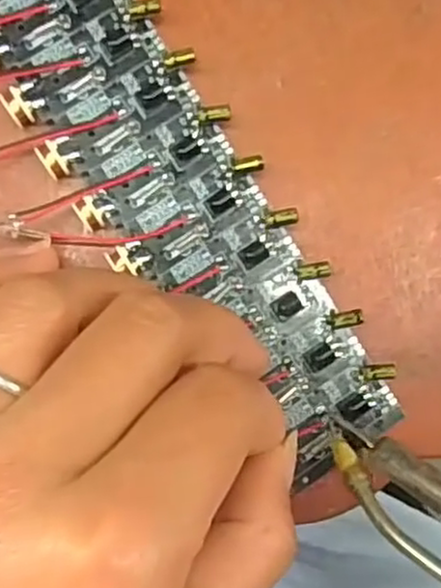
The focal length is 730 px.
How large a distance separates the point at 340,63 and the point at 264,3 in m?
0.025

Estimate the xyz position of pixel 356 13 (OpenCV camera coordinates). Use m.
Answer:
(0.036, -0.074, 0.199)

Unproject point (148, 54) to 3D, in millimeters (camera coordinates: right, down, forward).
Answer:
(-19, -61, 191)

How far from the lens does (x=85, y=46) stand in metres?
0.189

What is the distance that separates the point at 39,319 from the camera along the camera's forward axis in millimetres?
139

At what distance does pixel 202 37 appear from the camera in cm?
19.4

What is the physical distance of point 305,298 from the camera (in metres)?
0.193

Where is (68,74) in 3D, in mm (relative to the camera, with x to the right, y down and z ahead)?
(-39, -56, 188)

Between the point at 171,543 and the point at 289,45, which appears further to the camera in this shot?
the point at 289,45

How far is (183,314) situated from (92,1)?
0.308 ft

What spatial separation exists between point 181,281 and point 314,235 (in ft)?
0.124

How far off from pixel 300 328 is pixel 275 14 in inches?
3.27

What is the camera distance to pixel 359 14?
19.9 centimetres

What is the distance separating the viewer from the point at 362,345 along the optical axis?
0.195m

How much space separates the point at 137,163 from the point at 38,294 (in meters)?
0.061

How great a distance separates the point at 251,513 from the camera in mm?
158

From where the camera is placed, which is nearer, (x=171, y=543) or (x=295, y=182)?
(x=171, y=543)

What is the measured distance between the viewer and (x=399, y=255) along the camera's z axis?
198 millimetres

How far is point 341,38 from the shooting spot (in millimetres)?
198

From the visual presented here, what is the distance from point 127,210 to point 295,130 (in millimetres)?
50

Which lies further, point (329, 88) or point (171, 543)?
point (329, 88)
